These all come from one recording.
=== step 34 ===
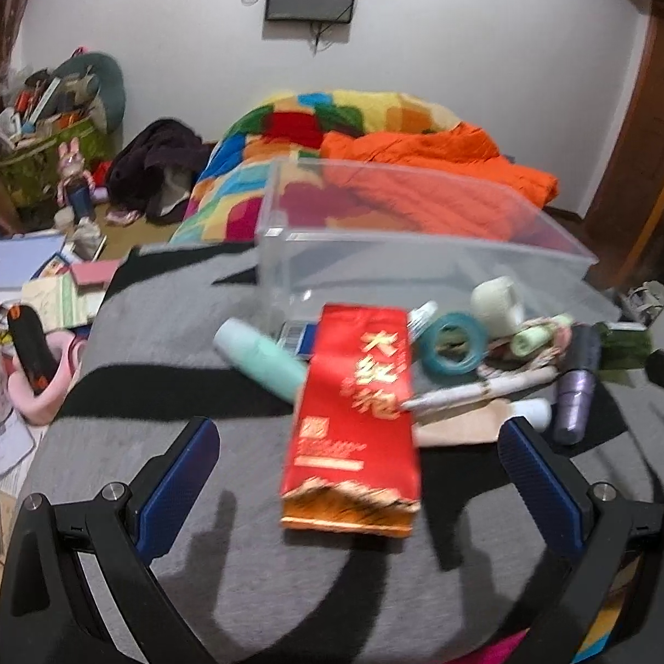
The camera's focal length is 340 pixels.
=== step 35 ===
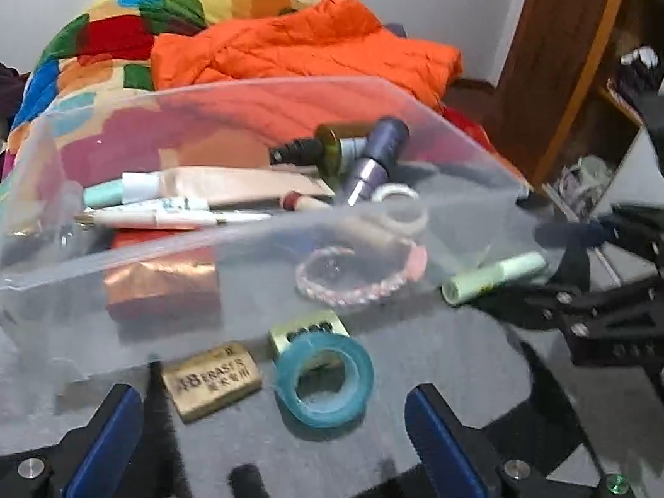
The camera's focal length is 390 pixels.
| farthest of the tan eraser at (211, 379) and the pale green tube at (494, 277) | the pale green tube |
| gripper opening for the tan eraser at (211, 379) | 2.6 cm |
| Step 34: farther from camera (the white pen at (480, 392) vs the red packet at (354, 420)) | the white pen |
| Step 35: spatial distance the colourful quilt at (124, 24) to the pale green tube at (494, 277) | 77.7 cm |
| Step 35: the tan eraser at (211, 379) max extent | 4.1 cm |
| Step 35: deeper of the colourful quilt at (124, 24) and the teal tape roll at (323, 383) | the colourful quilt |
